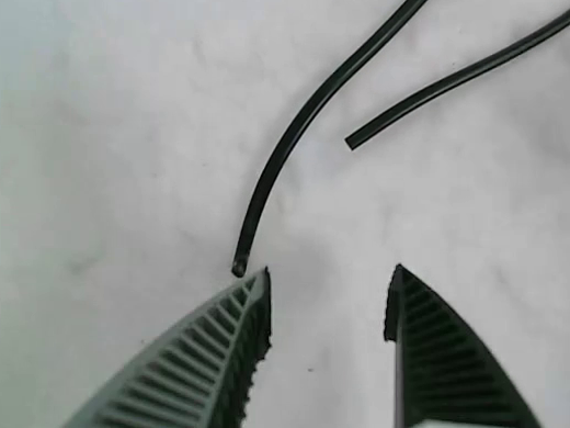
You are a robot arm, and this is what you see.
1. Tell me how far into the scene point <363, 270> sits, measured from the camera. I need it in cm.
14.2
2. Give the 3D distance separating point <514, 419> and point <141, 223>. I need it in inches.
4.4
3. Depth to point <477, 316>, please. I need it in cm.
13.7
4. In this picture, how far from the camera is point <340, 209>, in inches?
5.6
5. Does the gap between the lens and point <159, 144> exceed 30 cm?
no
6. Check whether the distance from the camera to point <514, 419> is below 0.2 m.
yes
